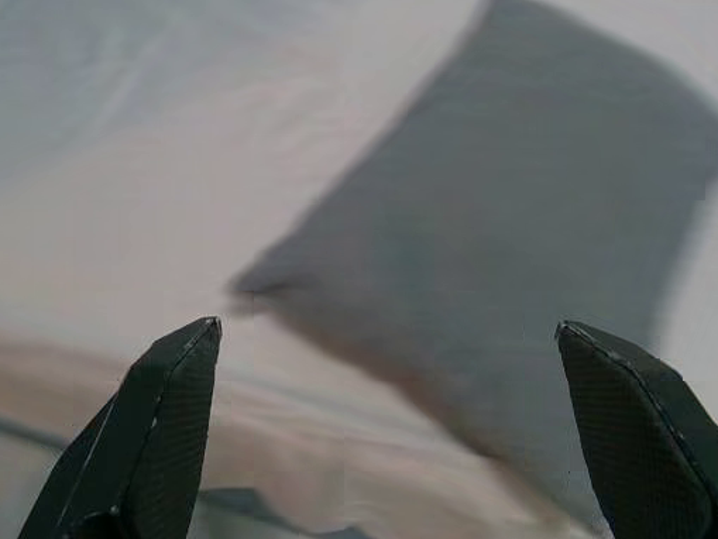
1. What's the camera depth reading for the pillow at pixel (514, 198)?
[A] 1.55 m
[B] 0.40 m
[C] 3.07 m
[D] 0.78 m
[B]
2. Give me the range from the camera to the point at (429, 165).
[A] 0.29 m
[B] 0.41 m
[B]
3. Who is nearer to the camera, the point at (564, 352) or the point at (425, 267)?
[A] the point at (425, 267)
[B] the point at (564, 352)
[B]
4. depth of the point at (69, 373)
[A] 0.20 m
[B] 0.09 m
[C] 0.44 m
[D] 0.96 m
[C]
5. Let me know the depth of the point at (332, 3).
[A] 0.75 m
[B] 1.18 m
[A]
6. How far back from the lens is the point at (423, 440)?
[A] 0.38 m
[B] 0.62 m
[A]
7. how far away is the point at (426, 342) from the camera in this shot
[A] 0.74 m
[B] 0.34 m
[B]
